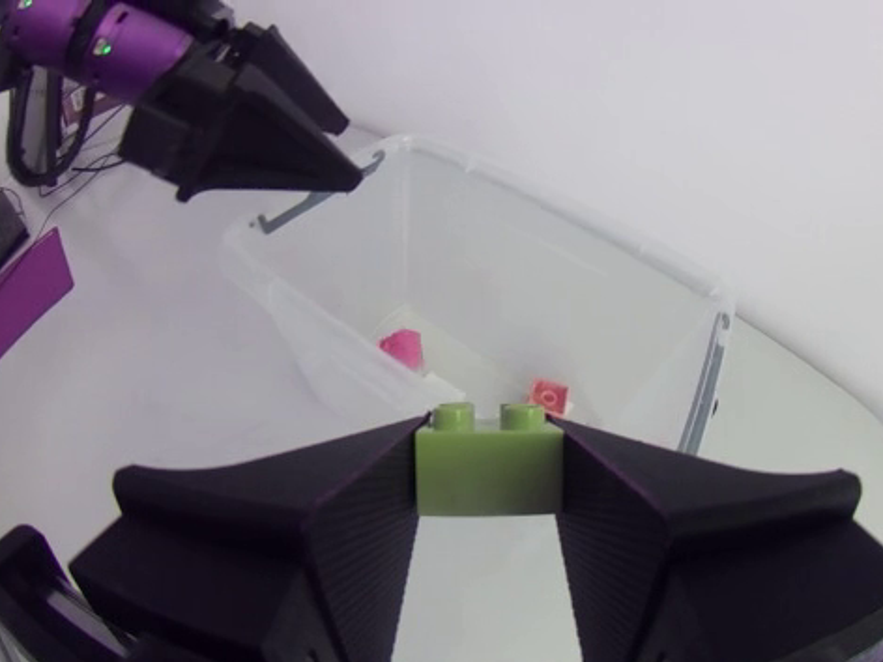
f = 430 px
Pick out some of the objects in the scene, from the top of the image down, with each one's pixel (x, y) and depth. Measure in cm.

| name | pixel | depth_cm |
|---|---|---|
| clear plastic bin | [446, 275] | 37.8 |
| pink toy brick | [552, 397] | 35.7 |

